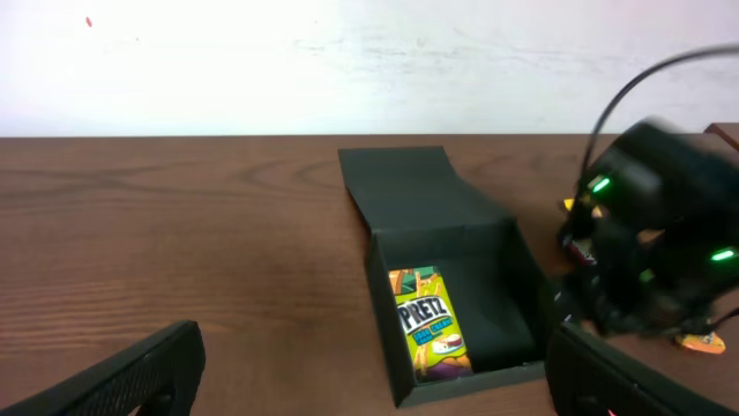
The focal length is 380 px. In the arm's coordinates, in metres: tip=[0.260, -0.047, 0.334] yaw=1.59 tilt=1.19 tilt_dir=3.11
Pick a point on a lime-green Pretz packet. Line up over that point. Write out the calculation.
Lime-green Pretz packet: at (437, 348)
Spot straight below the gripper: below the image
Offset right in the image ≈ 0.121 m
Offset up in the image ≈ 0.127 m
Image right, in the arm's axes = (cos(yaw), sin(yaw)) = (cos(1.59), sin(1.59)) = (-0.019, 1.000)
Image up, in the arm's axes = (-sin(yaw), cos(yaw)) = (-1.000, -0.019)
Move = offset right × image right + offset up × image up = 0.121 × (-0.019, 1.000) + 0.127 × (-1.000, -0.019) = (-0.129, 0.119) m
Goal = tip + move = (0.260, -0.047) + (-0.129, 0.119) = (0.131, 0.072) m
Length of the move = √((-0.129)² + 0.119²) = 0.176 m
Lined up before moving (within 0.02 m)? 0.176 ≥ 0.02, so no
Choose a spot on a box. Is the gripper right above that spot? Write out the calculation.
Box: at (437, 224)
Spot straight below the gripper: below the image
Offset right in the image ≈ 0.123 m
Offset up in the image ≈ 0.268 m
Image right, in the arm's axes = (cos(yaw), sin(yaw)) = (cos(1.59), sin(1.59)) = (-0.019, 1.000)
Image up, in the arm's axes = (-sin(yaw), cos(yaw)) = (-1.000, -0.019)
Move = offset right × image right + offset up × image up = 0.123 × (-0.019, 1.000) + 0.268 × (-1.000, -0.019) = (-0.270, 0.118) m
Goal = tip + move = (0.260, -0.047) + (-0.270, 0.118) = (-0.010, 0.071) m
Length of the move = √((-0.270)² + 0.118²) = 0.295 m
Lined up (within 0.02 m)? 0.295 ≥ 0.02, so no
